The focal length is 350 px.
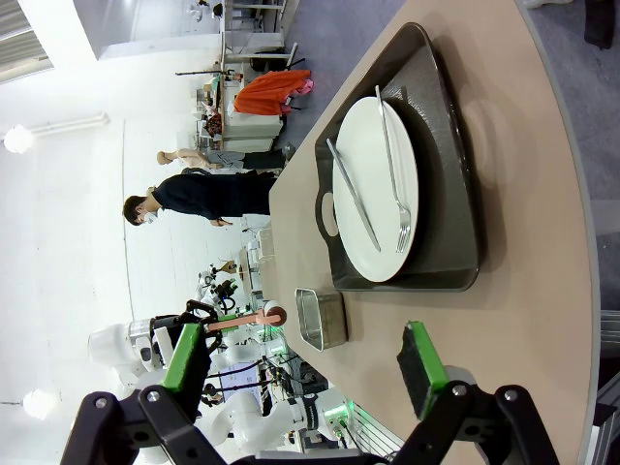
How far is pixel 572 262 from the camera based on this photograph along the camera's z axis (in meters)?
0.21

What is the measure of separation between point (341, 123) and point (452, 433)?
0.55 m

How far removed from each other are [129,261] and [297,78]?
3.04 metres

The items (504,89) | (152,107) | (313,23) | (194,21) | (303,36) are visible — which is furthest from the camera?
(152,107)

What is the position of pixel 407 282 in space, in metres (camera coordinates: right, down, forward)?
(0.122, 0.054, 0.431)

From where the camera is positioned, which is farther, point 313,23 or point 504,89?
point 313,23

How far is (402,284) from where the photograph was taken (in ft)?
1.44

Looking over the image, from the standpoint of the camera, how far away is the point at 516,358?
272 mm

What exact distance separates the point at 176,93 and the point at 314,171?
4067mm

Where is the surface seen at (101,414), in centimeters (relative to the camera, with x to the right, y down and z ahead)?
(-6.0, 5.0, 7.9)

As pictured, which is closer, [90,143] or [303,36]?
[303,36]

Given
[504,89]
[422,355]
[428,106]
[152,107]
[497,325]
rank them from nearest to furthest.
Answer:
[422,355], [504,89], [497,325], [428,106], [152,107]

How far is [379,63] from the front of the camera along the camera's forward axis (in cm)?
40.0

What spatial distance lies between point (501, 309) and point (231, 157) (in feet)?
14.01

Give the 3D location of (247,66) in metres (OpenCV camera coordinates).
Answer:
(-0.768, -2.099, 3.835)

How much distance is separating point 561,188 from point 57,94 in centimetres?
488.1

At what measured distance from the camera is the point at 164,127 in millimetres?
4273

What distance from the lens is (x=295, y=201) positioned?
3.180ft

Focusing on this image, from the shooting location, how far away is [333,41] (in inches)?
101.03

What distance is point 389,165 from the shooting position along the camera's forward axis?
42.0 cm

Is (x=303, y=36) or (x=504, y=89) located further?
(x=303, y=36)

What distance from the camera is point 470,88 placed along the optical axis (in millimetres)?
301

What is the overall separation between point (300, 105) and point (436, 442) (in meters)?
3.87
